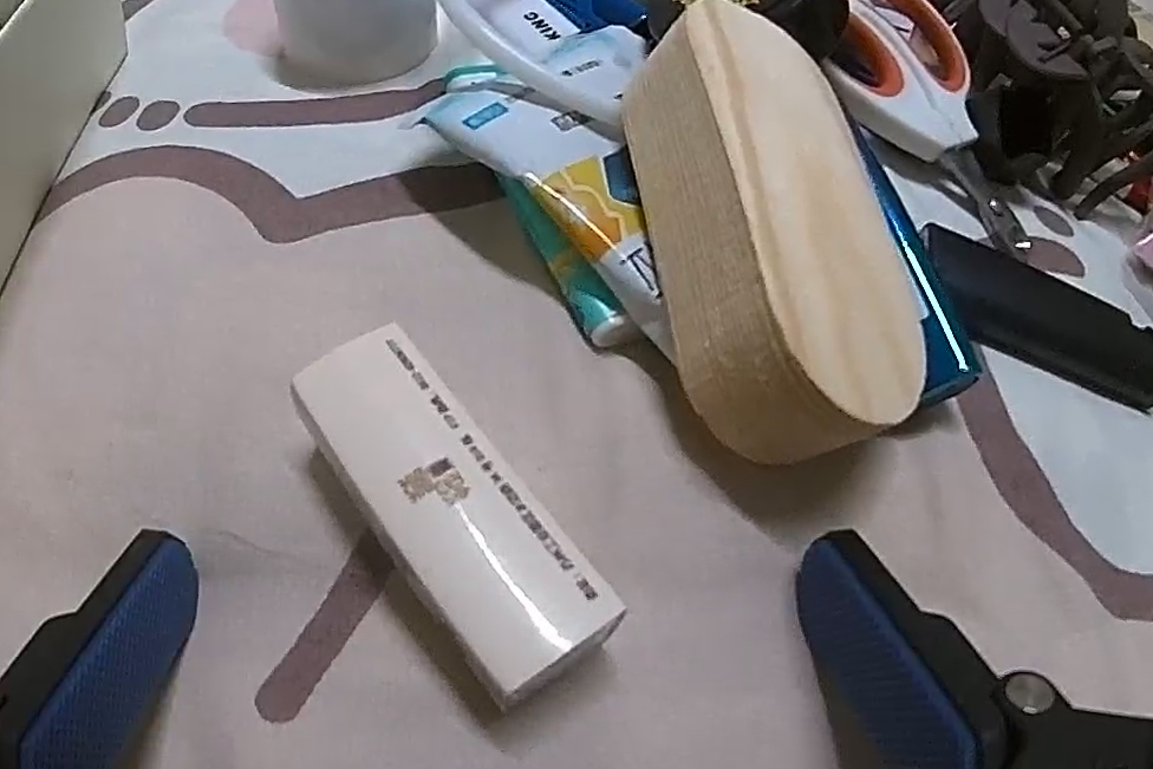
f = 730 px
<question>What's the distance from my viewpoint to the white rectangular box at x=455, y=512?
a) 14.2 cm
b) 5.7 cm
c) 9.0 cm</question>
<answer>c</answer>
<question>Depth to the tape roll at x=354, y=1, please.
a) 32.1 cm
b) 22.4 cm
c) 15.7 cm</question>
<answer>c</answer>
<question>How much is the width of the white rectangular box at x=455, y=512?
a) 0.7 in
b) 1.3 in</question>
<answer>a</answer>
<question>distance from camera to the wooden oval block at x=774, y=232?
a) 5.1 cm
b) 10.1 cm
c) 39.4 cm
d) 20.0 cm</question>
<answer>b</answer>
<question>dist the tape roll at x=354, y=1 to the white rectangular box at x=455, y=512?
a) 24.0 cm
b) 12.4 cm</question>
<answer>b</answer>
